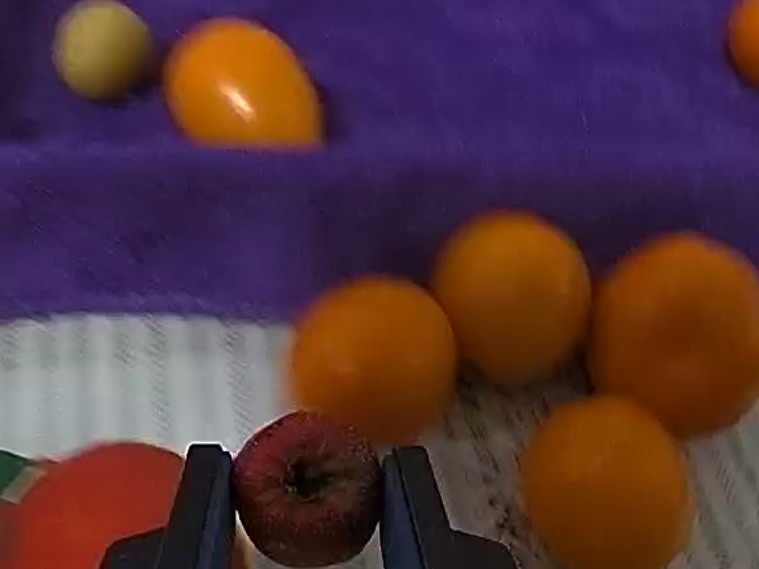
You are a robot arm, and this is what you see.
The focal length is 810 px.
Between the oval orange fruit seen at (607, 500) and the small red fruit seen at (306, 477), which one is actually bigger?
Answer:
oval orange fruit
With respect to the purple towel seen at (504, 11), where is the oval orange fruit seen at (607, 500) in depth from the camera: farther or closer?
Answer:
closer
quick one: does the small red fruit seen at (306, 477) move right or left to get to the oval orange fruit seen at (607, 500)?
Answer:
right
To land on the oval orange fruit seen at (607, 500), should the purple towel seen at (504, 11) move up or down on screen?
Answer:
down
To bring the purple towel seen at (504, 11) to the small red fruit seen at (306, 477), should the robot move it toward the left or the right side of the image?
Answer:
left
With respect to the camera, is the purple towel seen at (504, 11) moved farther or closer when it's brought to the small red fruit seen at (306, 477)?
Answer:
closer
